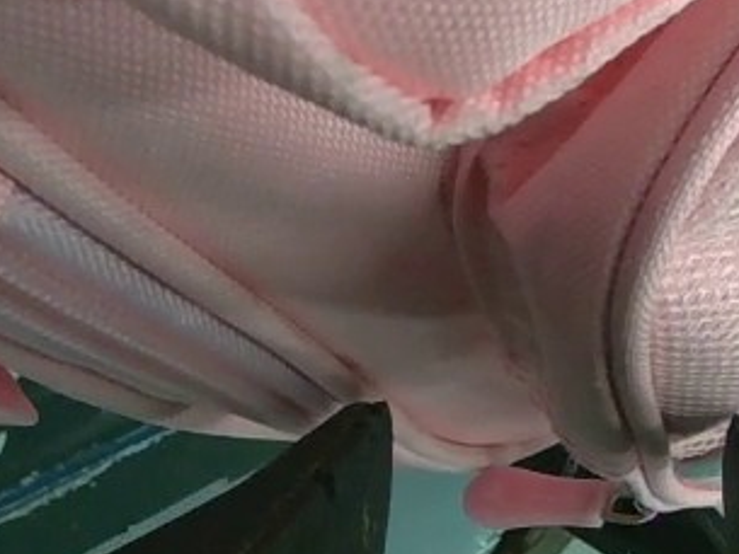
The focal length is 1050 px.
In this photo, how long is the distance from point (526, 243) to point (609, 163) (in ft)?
0.04

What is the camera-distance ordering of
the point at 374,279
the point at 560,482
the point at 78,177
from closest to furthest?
the point at 78,177, the point at 374,279, the point at 560,482

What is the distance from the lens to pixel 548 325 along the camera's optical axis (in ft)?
0.36

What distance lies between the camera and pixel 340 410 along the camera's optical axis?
146 millimetres

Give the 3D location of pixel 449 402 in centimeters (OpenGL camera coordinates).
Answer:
(1.3, -1.9, -15.9)

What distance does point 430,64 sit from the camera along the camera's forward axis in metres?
0.07

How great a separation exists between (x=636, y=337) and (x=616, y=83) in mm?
27

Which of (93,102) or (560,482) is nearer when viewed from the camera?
(93,102)

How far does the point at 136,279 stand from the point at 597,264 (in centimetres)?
4.4

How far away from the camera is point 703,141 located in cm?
8.9

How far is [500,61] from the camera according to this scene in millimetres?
69

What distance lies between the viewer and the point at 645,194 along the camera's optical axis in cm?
9.3

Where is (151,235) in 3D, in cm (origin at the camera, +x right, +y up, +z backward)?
(-1.9, 0.4, -10.2)

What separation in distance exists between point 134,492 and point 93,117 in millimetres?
350

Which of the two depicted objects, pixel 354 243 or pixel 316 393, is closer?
pixel 354 243

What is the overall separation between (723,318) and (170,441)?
328mm

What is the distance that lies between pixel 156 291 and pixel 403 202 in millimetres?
26

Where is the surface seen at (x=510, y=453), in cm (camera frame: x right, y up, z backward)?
(2.6, -3.2, -18.9)

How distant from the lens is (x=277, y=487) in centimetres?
11.1

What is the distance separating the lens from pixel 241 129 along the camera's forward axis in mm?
91

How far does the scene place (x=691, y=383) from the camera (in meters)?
0.12

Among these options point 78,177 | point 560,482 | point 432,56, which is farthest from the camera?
point 560,482
